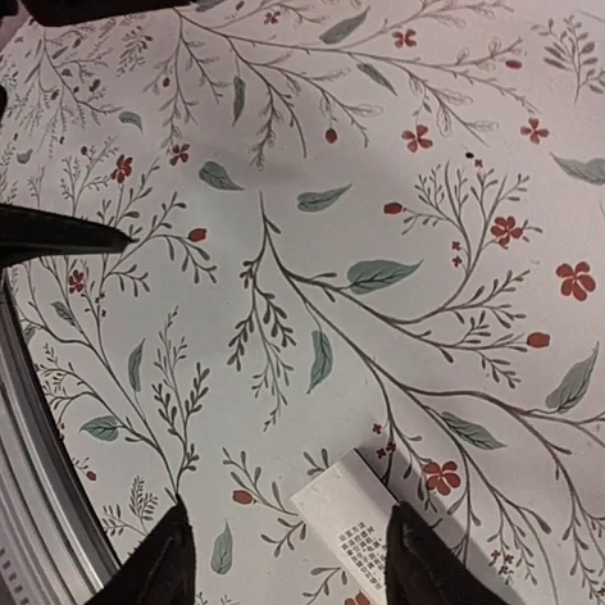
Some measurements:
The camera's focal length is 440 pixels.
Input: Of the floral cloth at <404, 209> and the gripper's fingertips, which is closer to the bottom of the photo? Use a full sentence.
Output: The gripper's fingertips are nearer the bottom of the photo than the floral cloth at <404, 209>.
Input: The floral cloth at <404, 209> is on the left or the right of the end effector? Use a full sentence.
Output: In the photo, the floral cloth at <404, 209> is found to the right of the gripper.
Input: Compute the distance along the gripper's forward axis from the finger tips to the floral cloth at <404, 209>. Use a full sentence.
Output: Looking down the gripper's axis, the fingertips are behind the floral cloth at <404, 209> by 11.8 centimeters.
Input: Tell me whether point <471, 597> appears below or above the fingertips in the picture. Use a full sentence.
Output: In the picture, point <471, 597> is below the fingertips.
